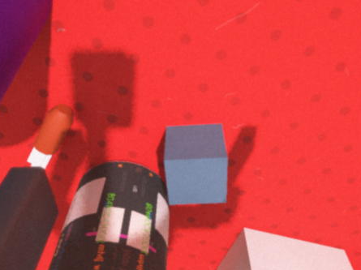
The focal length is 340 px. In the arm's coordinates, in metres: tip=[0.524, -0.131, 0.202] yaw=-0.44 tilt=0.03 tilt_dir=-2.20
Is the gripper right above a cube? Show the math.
Cube: at (195, 164)
Where the gripper would land: (203, 42)
Gap right in the picture ≈ -0.005 m
Gap up in the picture ≈ -0.054 m
Picture right, in the arm's axes = (cos(yaw), sin(yaw)) = (cos(-0.44), sin(-0.44)) = (0.905, -0.426)
Picture up, in the arm's axes = (-sin(yaw), cos(yaw)) = (0.426, 0.905)
Move = gap right × picture right + gap up × picture up = -0.005 × (0.905, -0.426) + (-0.054) × (0.426, 0.905) = (-0.028, -0.047) m
Goal = tip + move = (0.524, -0.131) + (-0.028, -0.047) = (0.496, -0.178) m
Length of the move = √((-0.028)² + (-0.047)²) = 0.055 m
Lined up (within 0.02 m)? 0.055 ≥ 0.02, so no
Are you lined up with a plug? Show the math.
Plug: at (51, 135)
Where the gripper would land: (203, 42)
Gap right in the picture ≈ -0.089 m
Gap up in the picture ≈ -0.048 m
Picture right, in the arm's axes = (cos(yaw), sin(yaw)) = (cos(-0.44), sin(-0.44)) = (0.905, -0.426)
Picture up, in the arm's axes = (-sin(yaw), cos(yaw)) = (0.426, 0.905)
Move = gap right × picture right + gap up × picture up = -0.089 × (0.905, -0.426) + (-0.048) × (0.426, 0.905) = (-0.101, -0.006) m
Goal = tip + move = (0.524, -0.131) + (-0.101, -0.006) = (0.423, -0.137) m
Length of the move = √((-0.101)² + (-0.006)²) = 0.101 m
Lined up (within 0.02 m)? 0.101 ≥ 0.02, so no
